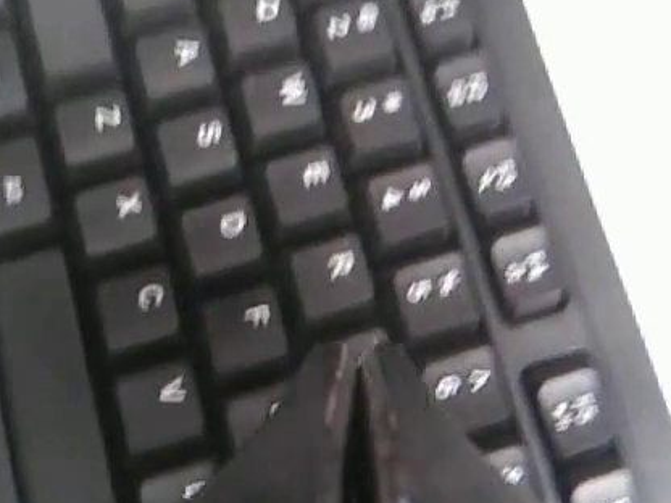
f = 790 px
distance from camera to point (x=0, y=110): 16.3 cm
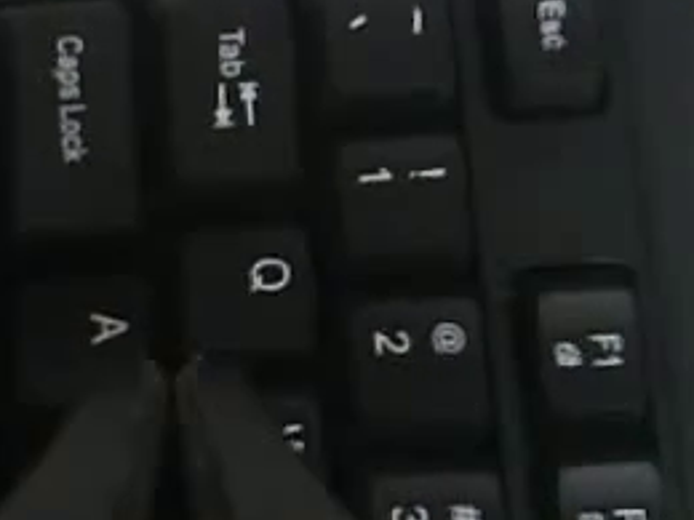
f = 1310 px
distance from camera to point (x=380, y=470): 14.8 cm
